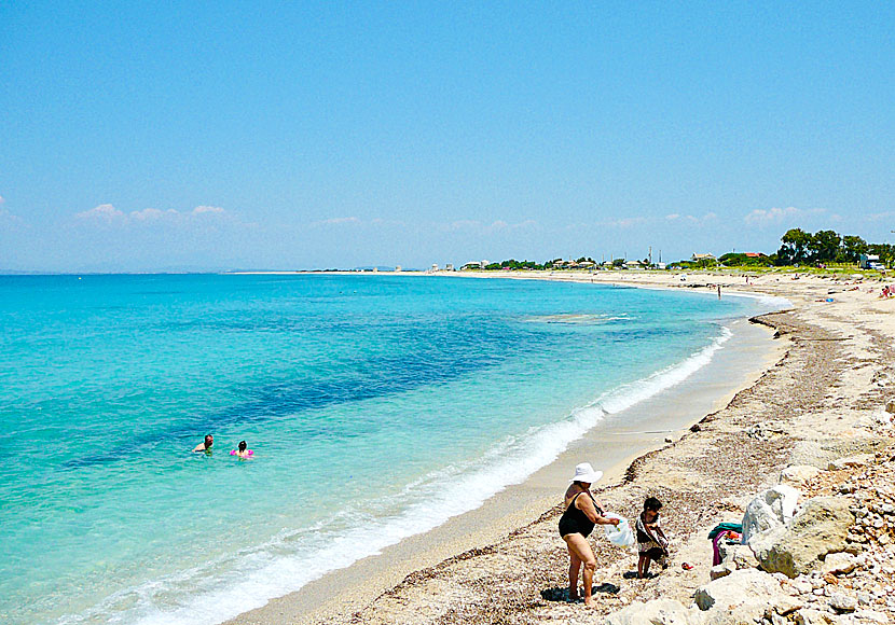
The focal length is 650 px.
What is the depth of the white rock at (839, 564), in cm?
652.3
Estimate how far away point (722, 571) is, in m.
7.098
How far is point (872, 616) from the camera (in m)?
5.738
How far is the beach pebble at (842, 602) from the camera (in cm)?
584.0
